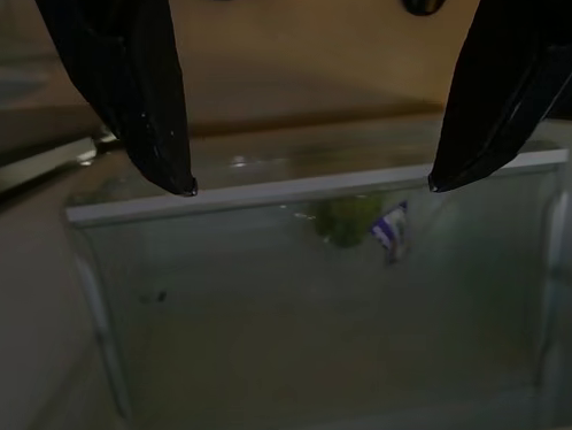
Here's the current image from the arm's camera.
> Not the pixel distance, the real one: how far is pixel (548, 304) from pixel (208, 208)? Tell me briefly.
About 34.8 cm, straight-line.
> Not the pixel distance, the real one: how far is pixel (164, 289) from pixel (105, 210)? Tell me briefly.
About 10.6 cm, straight-line.
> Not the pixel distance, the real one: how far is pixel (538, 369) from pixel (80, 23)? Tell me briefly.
About 53.6 cm, straight-line.
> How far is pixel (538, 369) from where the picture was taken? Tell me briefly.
The depth is 47.2 cm.
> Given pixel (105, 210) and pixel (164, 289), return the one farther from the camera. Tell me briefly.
Pixel (164, 289), it's more distant.
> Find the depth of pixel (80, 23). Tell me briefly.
The camera is 6.6 cm from pixel (80, 23).
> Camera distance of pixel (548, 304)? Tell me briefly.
Somewhere near 45.4 cm.
